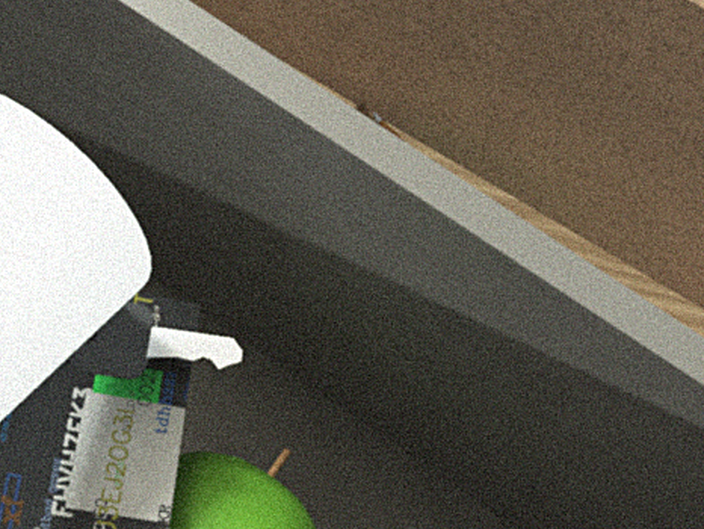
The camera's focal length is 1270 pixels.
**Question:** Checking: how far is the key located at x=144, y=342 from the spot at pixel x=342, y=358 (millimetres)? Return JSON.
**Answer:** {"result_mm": 100}

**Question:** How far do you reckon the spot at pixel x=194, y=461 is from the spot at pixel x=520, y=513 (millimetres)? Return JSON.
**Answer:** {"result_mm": 141}

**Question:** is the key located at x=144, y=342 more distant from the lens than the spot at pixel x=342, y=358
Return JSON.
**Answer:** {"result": false}

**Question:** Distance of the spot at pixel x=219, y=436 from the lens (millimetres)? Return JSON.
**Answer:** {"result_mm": 473}

